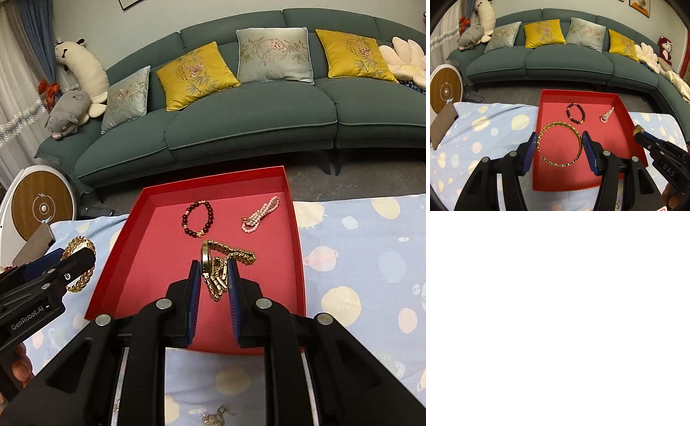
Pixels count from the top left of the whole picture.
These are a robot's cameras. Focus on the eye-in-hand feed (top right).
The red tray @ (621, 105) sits 264 mm from the camera.
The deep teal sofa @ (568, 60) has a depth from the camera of 678 mm.
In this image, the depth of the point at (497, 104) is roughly 284 mm.
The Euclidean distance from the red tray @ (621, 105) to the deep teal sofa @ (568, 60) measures 556 mm.
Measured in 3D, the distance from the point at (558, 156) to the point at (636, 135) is 161 mm.
